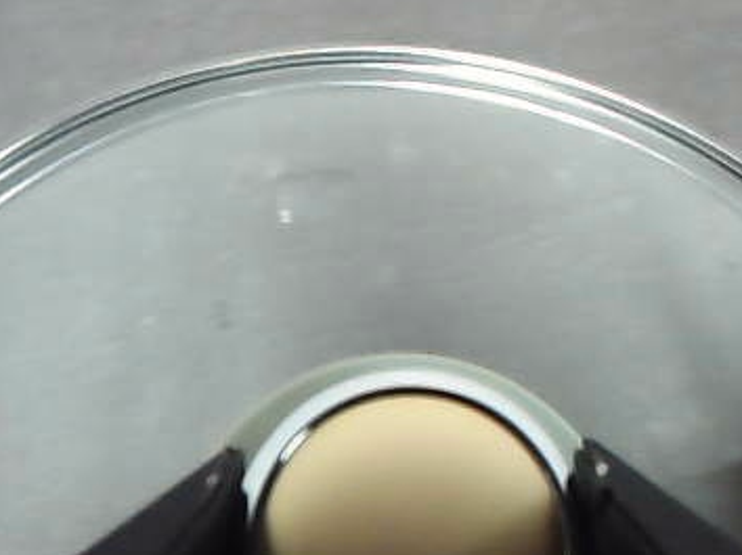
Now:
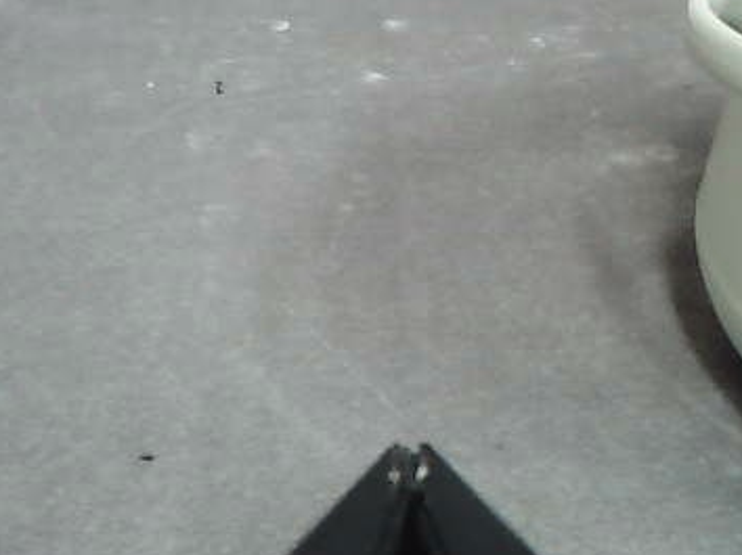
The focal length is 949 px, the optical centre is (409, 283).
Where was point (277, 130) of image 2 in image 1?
hidden
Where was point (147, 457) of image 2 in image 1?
out of view
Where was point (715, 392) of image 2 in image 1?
out of view
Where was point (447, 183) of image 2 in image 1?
hidden
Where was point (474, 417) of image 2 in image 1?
out of view
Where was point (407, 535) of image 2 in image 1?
on the gripper
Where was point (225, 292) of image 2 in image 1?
out of view
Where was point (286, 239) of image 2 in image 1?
out of view
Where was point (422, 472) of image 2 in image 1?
on the gripper
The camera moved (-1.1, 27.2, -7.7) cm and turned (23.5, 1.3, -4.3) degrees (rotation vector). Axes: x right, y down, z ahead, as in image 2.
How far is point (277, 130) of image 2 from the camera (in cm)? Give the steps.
In image 1: hidden, so can't triangulate
Depth ≈ 42.7 cm
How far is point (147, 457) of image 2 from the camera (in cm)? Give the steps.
In image 1: out of view, so can't triangulate
Depth ≈ 26.4 cm
